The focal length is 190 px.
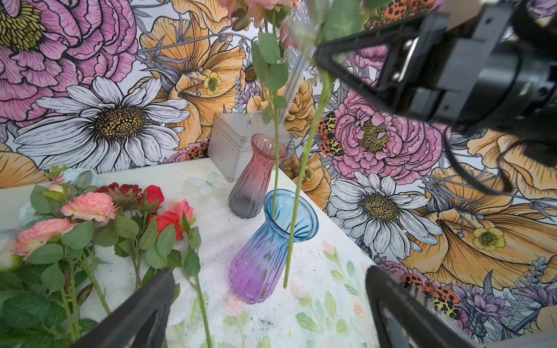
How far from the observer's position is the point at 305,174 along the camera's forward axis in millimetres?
853

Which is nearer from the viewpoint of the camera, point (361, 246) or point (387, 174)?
point (387, 174)

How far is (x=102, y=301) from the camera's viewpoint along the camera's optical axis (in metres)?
0.32

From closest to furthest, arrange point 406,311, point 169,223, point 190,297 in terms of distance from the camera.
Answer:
point 406,311
point 190,297
point 169,223

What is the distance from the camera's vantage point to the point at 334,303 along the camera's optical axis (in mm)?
475

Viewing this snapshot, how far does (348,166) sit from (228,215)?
1.494 ft

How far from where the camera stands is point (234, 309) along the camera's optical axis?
385mm

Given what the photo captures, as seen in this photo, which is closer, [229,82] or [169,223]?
[169,223]

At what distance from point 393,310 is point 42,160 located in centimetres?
64.5

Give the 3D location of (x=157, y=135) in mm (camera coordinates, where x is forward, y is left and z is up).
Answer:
(564, 332, 88)

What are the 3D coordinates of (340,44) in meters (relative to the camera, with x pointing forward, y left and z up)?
(0.160, -0.056, 0.096)

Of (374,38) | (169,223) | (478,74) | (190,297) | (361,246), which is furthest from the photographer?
(361,246)

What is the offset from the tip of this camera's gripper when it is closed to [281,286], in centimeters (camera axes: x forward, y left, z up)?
(36.2, -2.1, -20.8)

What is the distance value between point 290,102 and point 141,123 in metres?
0.56

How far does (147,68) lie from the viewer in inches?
17.75

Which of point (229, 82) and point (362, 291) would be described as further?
point (229, 82)

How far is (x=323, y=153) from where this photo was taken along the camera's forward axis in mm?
779

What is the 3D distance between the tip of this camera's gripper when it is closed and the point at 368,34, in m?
0.17

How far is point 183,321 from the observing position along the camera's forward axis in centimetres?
34.1

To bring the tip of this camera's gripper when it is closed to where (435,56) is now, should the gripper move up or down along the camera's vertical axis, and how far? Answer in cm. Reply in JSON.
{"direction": "up", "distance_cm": 12.2}

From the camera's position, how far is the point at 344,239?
670 mm

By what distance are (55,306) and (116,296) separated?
73 mm

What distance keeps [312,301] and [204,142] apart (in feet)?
1.85

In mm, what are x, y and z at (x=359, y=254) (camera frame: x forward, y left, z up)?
(641, -287, -265)

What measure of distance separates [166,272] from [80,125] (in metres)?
0.52

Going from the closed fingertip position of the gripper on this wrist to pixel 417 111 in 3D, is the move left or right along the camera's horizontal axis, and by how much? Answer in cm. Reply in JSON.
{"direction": "right", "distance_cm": 10.4}

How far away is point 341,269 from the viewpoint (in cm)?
56.4
